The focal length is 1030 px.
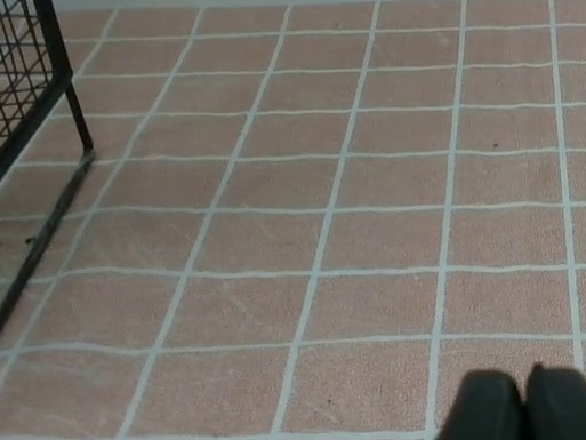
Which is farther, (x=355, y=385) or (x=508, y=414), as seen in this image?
(x=355, y=385)

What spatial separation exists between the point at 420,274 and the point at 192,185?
0.116m

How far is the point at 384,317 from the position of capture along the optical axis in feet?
1.176

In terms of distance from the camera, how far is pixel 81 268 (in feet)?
1.341

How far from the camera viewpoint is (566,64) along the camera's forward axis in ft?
1.575

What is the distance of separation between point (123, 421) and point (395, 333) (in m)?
0.089

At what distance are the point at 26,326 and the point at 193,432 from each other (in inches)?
3.38

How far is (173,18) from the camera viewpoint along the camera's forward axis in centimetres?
57.7

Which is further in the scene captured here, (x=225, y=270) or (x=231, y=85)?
(x=231, y=85)

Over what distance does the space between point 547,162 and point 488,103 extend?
0.055 meters

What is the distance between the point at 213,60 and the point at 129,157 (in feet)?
0.287

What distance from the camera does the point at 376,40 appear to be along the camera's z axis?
526 millimetres

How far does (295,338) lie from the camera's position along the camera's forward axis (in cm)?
35.8

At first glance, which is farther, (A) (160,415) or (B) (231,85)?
(B) (231,85)

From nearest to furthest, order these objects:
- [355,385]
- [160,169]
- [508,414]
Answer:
[508,414] → [355,385] → [160,169]

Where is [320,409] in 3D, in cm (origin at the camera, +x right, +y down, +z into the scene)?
(0.9, 5.9, 33.0)

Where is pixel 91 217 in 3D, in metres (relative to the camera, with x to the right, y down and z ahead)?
(-0.078, -0.001, 0.435)

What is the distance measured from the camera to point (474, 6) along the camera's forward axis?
0.544 m

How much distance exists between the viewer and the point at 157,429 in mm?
336

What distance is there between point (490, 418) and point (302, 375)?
0.247m

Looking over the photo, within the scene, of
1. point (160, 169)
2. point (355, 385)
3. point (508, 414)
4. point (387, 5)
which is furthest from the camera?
point (387, 5)

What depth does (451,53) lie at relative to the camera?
50.4cm

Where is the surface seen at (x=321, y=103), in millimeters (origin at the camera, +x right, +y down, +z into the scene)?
(13, -54, 482)
